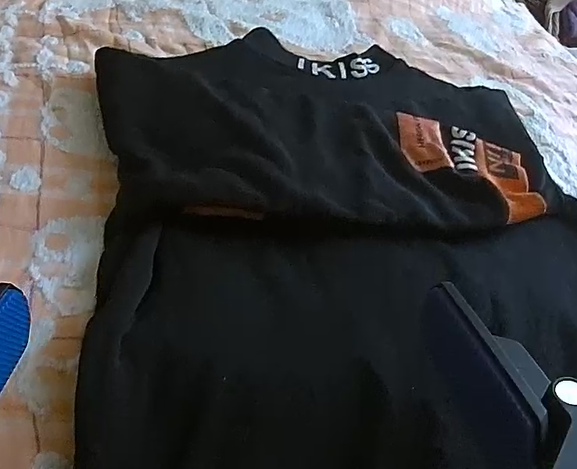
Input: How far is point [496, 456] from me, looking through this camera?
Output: 7.6 centimetres.
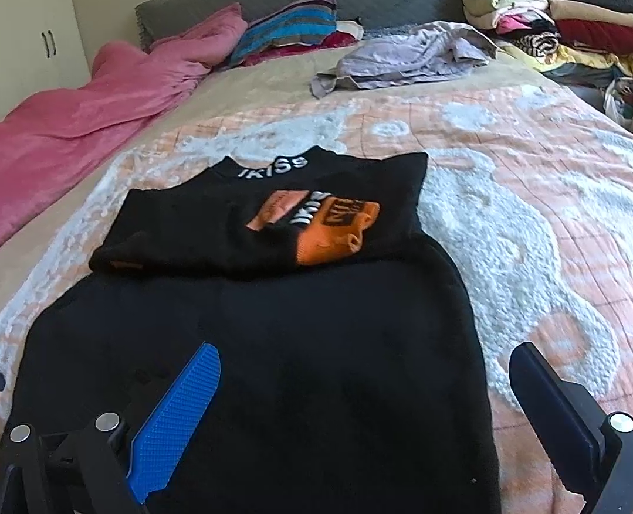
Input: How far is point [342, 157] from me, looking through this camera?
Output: 43.8 centimetres.
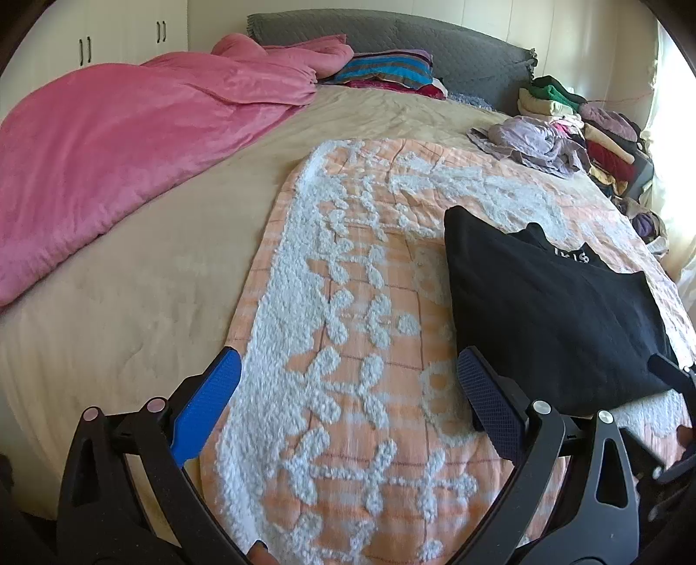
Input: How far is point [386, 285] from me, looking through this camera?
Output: 24.1 centimetres.
